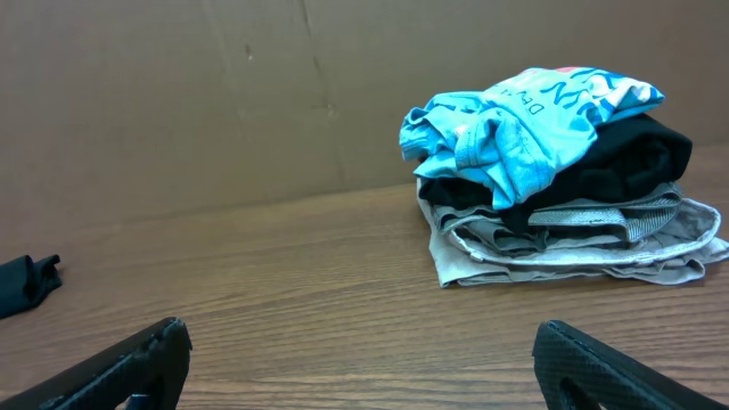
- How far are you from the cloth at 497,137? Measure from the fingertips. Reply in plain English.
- The fingertips are 28.1cm from the cloth at 497,137.
